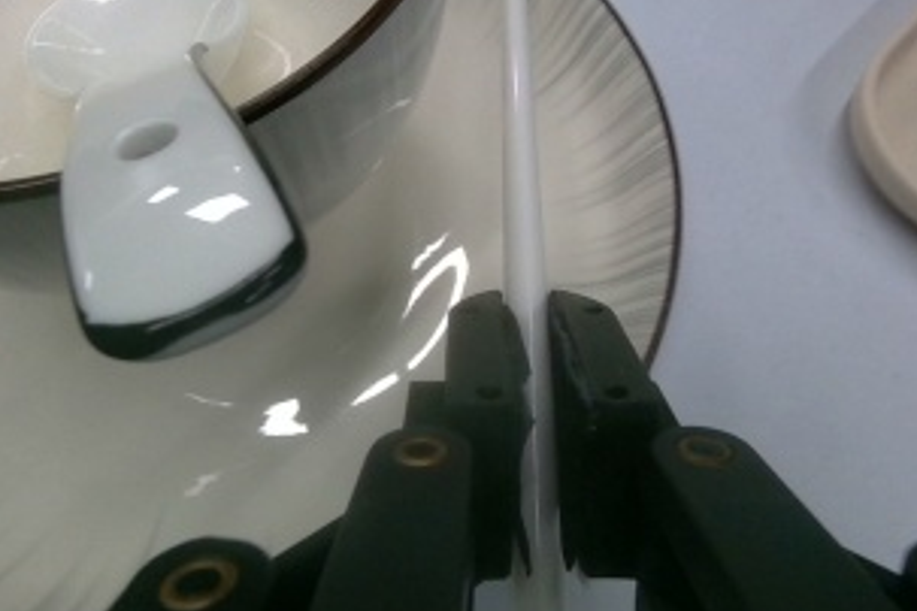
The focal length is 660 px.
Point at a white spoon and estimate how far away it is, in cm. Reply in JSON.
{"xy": [183, 240], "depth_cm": 5.2}
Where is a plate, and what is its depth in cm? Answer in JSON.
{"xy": [31, 461], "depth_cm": 12.2}
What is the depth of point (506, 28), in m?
0.150
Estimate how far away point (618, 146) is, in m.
0.136
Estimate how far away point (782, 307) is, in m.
0.151
